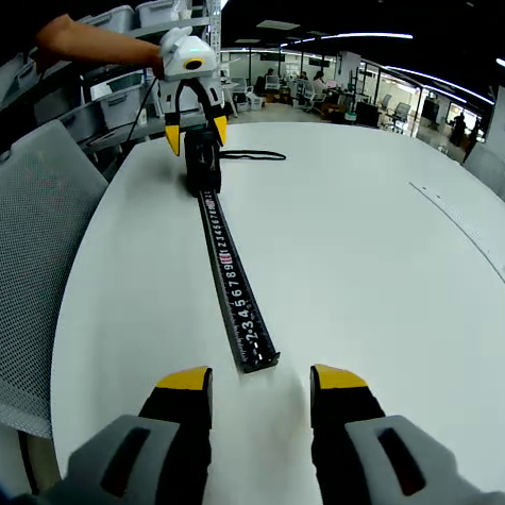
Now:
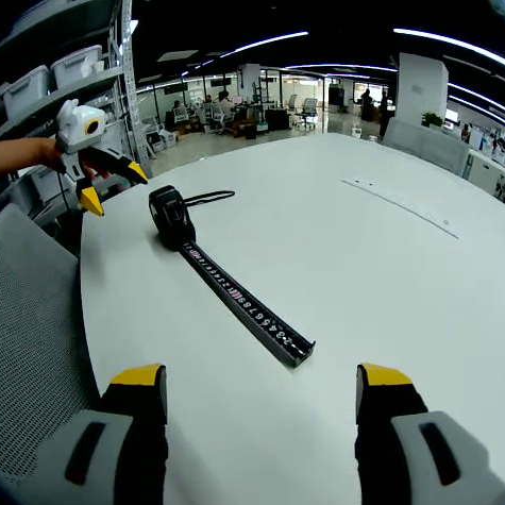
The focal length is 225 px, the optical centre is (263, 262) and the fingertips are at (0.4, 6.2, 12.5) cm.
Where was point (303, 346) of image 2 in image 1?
[265, 351]
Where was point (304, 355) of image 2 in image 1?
[261, 364]
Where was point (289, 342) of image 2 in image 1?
[253, 339]
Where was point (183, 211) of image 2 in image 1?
[212, 155]
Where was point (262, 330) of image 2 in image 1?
[229, 311]
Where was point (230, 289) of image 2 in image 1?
[223, 251]
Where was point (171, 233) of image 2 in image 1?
[196, 176]
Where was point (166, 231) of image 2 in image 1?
[192, 173]
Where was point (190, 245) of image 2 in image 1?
[211, 194]
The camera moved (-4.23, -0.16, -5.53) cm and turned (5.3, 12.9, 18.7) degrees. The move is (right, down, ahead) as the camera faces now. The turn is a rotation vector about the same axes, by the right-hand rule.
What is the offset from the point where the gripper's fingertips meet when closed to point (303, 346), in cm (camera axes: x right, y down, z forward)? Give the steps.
Same point in image 1: (265, 351)
Lens distortion: small
Without the rotation = (265, 351) rotated by (-5.3, -12.9, -18.7) degrees = (247, 379)
Disparity in x = 247 - 303 = -56 px
Pixels from centre = 247 - 263 = -16 px
Depth = (focal length * move right - pixels from centre * move ahead) / disparity = (225 * (-4.23) - (-16) * (-5.53)) / (-56) = (-951.75 - 88.48) / (-56) = -1040.23 / (-56) = 18.6 cm
Right of the camera ≈ 3.5 cm
Down from the camera ≈ 7.4 cm
From the fingertips = (right, down, depth) - fingertips = (3.5, 7.4, 18.6) - (0.4, 6.2, 12.5) = (3.1, 1.2, 6.1) cm
Would the fingertips close on that exact spot? no
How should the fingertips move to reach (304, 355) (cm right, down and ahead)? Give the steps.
Same point in image 1: (261, 364)
Lens distortion: small
Without the rotation = (261, 364) rotated by (-5.3, -12.9, -18.7) degrees = (248, 395)
Disparity in x = 248 - 304 = -56 px
Pixels from centre = 248 - 263 = -15 px
Depth = (focal length * move right - pixels from centre * move ahead) / disparity = (225 * (-4.23) - (-15) * (-5.53)) / (-56) = (-951.75 - 82.95) / (-56) = -1034.7 / (-56) = 18.5 cm
Right of the camera ≈ 3.6 cm
Down from the camera ≈ 8.3 cm
From the fingertips = (right, down, depth) - fingertips = (3.6, 8.3, 18.5) - (0.4, 6.2, 12.5) = (3.2, 2.1, 6.0) cm
Would the fingertips close on that exact spot? no
